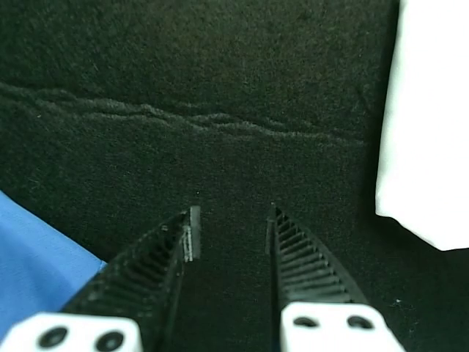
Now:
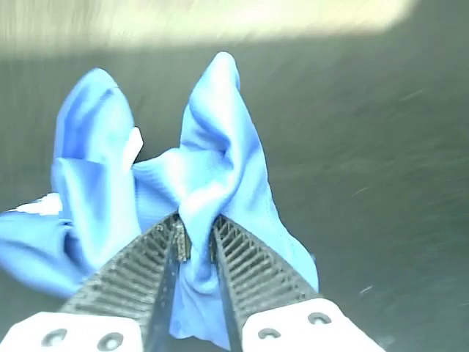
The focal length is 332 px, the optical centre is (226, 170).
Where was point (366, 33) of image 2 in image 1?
out of view
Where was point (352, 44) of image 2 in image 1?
out of view
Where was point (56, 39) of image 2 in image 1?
out of view
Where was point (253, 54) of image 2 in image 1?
out of view
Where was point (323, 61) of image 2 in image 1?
out of view
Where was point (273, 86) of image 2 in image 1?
out of view
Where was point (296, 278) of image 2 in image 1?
on the gripper
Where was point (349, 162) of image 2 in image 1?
out of view
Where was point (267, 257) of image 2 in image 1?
on the gripper
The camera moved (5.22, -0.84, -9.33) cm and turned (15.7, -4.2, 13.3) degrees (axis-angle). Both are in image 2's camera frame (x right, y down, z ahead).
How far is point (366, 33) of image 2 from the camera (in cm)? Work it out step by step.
Match in image 1: out of view, so can't triangulate
Depth ≈ 26.5 cm
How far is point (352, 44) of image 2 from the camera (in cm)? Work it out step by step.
Match in image 1: out of view, so can't triangulate
Depth ≈ 26.6 cm
